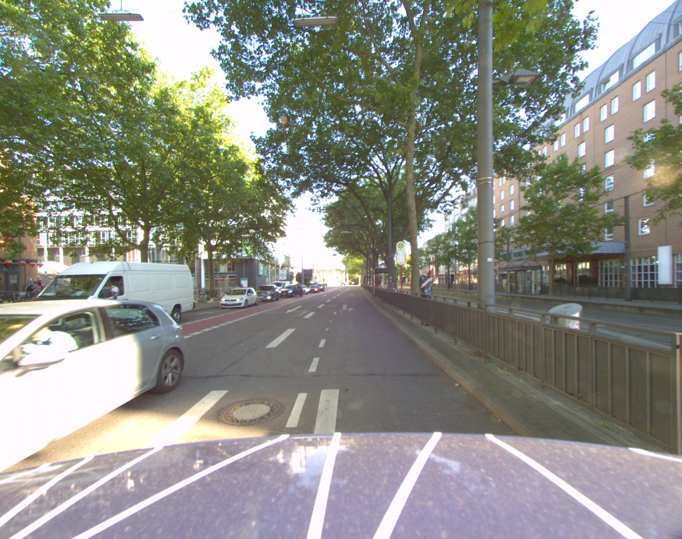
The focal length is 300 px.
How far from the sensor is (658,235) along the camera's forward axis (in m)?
28.6

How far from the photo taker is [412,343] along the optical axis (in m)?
7.26

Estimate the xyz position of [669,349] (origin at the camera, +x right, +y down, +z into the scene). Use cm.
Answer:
(804, 196, 726)

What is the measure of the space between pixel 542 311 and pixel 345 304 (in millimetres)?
12029

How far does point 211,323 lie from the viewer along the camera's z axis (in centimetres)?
1309

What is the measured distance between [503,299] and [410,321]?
740 inches

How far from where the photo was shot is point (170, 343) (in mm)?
4472

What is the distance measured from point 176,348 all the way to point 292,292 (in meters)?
30.9

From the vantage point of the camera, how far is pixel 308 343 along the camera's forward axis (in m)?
8.05

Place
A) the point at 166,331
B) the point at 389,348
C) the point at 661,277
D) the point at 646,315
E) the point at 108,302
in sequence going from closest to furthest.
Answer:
the point at 166,331, the point at 389,348, the point at 108,302, the point at 646,315, the point at 661,277

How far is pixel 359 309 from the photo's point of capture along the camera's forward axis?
17.8 meters

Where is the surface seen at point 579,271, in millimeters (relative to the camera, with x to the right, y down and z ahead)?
(30697, 307, 38484)

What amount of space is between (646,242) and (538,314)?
25863 millimetres

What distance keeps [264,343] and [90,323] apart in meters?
5.22

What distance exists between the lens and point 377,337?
8.76m

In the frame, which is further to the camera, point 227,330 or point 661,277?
point 661,277

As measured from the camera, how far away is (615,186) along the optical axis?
33367 mm

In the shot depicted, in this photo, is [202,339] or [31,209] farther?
[31,209]

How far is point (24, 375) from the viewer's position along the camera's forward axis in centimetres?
234

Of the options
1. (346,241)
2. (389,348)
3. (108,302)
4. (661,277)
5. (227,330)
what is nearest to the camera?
(389,348)

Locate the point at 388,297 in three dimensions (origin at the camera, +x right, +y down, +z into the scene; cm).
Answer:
(262, 153, 1620)

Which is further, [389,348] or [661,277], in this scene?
[661,277]

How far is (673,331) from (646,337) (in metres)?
2.00
